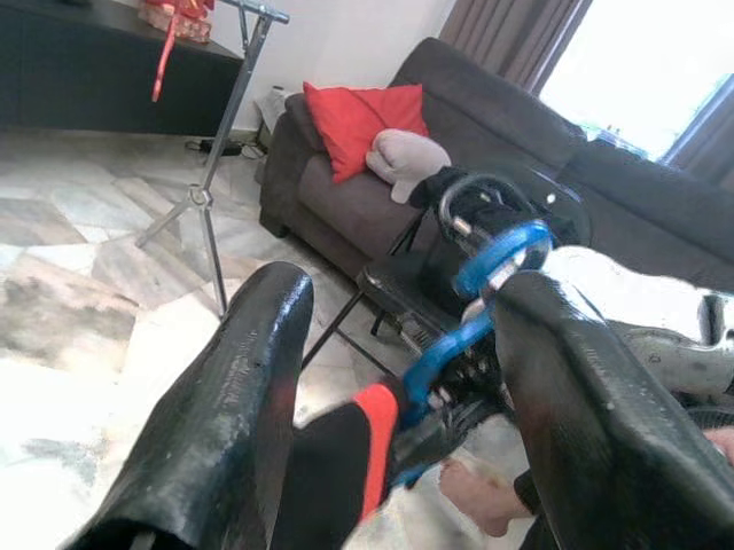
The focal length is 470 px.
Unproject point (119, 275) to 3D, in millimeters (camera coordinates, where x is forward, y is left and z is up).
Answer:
(1278, 690, -5)

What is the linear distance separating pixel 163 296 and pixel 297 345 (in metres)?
1.314

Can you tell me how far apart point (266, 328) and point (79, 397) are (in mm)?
1070

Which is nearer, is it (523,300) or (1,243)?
(523,300)

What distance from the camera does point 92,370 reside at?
1.003 metres

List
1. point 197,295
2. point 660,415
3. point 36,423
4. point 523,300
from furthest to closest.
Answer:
point 197,295
point 36,423
point 523,300
point 660,415

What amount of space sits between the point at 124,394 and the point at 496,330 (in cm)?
106.9

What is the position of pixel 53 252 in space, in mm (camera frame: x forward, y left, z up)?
(1243, 850, 56)

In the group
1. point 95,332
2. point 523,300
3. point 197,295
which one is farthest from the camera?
point 197,295

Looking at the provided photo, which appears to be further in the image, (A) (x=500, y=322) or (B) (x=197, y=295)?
(B) (x=197, y=295)

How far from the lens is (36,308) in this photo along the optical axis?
1074mm

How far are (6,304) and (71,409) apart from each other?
13.24 inches

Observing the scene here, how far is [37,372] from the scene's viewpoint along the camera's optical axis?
94.8 centimetres

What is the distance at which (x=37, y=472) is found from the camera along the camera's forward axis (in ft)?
2.656

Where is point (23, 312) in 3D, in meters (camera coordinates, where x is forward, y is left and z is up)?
(1.053, 0.787, -0.088)

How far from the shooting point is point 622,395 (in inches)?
2.39

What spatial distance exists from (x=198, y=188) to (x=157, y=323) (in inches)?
14.39

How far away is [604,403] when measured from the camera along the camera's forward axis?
0.061 m

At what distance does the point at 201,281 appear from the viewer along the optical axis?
1406 mm

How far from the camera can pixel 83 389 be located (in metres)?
0.960

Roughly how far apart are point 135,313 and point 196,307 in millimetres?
161

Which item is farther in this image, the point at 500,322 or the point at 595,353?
the point at 500,322

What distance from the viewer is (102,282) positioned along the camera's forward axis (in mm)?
1230
